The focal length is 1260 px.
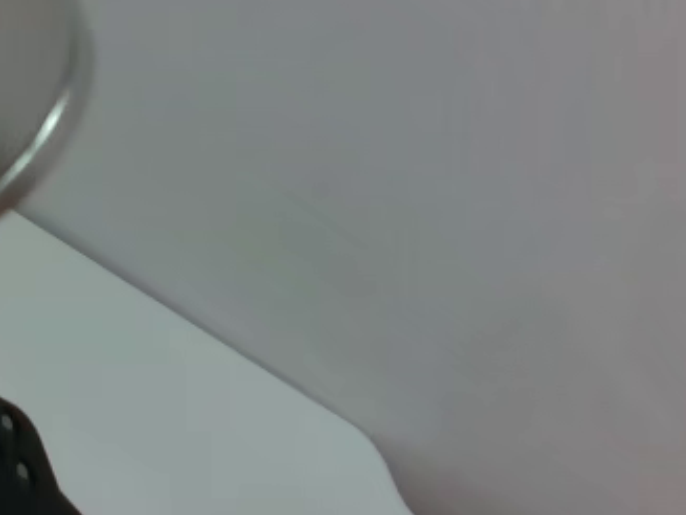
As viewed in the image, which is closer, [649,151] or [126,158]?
[649,151]

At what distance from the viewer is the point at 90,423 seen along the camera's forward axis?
0.521m

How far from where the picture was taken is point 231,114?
1.662 ft

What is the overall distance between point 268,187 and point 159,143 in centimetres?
6.1

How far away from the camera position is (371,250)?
0.489m

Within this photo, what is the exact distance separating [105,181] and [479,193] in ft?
0.679

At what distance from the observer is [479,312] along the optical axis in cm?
46.7

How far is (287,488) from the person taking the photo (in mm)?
502

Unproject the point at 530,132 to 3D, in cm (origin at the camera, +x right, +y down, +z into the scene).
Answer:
(6.1, -4.1, 42.0)

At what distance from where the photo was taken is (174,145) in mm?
536

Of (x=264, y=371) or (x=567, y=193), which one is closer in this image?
(x=567, y=193)

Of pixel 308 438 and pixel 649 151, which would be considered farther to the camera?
pixel 308 438

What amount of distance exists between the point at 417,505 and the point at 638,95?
8.62 inches

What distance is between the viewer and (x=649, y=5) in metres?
0.375

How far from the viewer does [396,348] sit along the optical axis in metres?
0.503

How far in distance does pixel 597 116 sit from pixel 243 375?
220mm

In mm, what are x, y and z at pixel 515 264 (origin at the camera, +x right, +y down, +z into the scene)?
(60, 3, 448)

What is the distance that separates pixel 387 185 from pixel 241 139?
72 mm

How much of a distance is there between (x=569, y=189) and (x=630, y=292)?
0.126ft

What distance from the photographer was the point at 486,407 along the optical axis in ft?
1.594

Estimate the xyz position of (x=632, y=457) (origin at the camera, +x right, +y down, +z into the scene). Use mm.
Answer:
(99, 69, 445)
